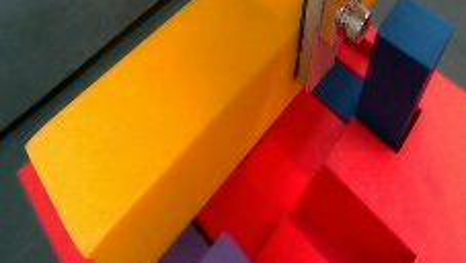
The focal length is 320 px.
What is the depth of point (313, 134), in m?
0.215
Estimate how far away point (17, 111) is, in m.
0.280
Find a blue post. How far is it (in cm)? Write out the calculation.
Pixel: (401, 72)
Endpoints: (370, 59), (426, 84)
Apparent span = √((426 - 370)² + (84 - 59)²) = 61 px
Real span ≈ 3.0 cm
Distance from the camera = focal length · real span / apparent span = 320 · 3.0 / 61 = 15.7 cm
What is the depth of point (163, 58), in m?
0.108
